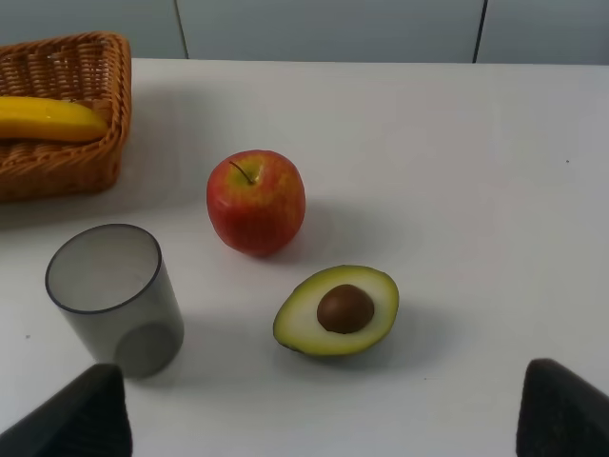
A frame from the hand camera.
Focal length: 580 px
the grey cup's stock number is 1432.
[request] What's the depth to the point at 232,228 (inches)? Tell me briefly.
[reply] Approximately 17.7 inches.
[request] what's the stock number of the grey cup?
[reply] the grey cup's stock number is 1432.
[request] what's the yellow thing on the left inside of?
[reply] a brown wicker basket
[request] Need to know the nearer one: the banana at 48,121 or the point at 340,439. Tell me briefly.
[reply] The point at 340,439 is closer to the camera.
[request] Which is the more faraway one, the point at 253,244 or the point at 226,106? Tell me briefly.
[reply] It's the point at 226,106.
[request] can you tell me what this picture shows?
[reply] a white surface with a red apple, half an avocado with its pit, a grey cup and a wicker basket with a banana in it, with dark gripper fingers at the bottom corners.
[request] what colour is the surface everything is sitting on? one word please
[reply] white
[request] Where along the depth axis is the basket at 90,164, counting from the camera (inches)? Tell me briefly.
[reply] 19.9 inches from the camera.
